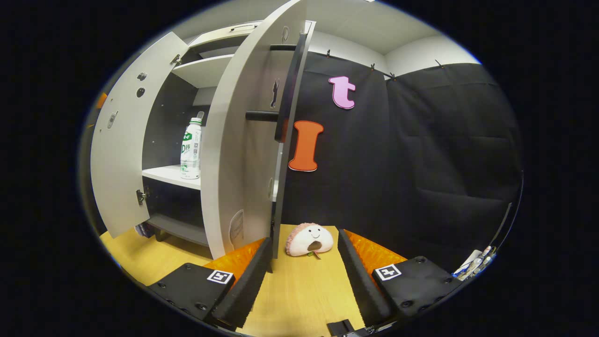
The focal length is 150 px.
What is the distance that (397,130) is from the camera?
823mm

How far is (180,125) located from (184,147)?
0.325 m

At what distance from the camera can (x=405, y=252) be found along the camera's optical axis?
649 millimetres

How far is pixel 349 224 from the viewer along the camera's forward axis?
917mm

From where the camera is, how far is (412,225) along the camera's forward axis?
67.5cm

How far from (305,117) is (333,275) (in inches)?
35.31

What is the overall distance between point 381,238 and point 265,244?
3.478 ft

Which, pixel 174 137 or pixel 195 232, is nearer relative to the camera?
pixel 195 232

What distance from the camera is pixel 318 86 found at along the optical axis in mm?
787

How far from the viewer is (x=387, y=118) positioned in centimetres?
86.1

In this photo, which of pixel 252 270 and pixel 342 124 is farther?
pixel 342 124

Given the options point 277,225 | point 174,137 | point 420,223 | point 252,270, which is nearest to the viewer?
point 252,270

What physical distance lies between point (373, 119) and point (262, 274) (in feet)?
3.435

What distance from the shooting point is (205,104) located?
558mm

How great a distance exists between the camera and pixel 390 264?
2.66 inches

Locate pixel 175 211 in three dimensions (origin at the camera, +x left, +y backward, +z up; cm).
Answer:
(54.6, -46.6, -19.9)

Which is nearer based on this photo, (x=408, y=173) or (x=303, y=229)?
(x=303, y=229)

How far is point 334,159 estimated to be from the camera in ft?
2.791

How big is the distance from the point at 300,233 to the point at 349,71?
1201mm

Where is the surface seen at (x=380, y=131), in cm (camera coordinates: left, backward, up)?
(-54.4, -86.7, 30.8)

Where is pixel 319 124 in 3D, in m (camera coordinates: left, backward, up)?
(-0.115, -0.813, 0.312)

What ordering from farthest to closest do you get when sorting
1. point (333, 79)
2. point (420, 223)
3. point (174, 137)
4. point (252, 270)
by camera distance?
point (333, 79), point (420, 223), point (174, 137), point (252, 270)

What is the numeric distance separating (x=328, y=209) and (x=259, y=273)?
0.841 m
